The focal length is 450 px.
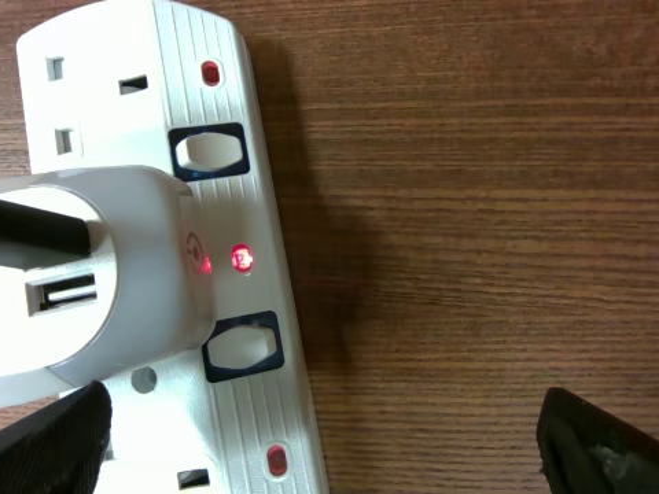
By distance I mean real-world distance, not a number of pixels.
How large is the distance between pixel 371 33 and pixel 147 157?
0.080 metres

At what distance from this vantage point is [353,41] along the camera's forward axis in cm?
14.3

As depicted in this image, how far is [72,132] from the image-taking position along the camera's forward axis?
0.125 m

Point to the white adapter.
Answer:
[41,297]

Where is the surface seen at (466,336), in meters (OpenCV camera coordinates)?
(0.040, 0.027, 0.132)

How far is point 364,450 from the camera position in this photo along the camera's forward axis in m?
0.133

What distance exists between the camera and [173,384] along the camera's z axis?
0.377 ft

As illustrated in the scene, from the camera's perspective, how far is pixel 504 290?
131 mm

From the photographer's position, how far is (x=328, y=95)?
0.467 ft

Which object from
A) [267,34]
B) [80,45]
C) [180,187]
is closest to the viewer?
[180,187]

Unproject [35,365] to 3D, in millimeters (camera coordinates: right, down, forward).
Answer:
(-58, 23, 86)

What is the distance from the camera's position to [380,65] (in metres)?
0.141

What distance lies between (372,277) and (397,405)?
3.9 centimetres

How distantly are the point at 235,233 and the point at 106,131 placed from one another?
4.7 cm

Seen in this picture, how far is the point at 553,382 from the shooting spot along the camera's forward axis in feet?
0.420

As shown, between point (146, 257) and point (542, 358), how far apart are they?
0.363 feet

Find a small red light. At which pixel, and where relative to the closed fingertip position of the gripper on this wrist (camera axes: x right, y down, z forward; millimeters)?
(242, 257), offset (-22, -32, 25)

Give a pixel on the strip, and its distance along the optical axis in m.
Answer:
[256,410], 0.116 m

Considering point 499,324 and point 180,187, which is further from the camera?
point 499,324

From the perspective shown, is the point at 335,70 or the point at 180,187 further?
the point at 335,70
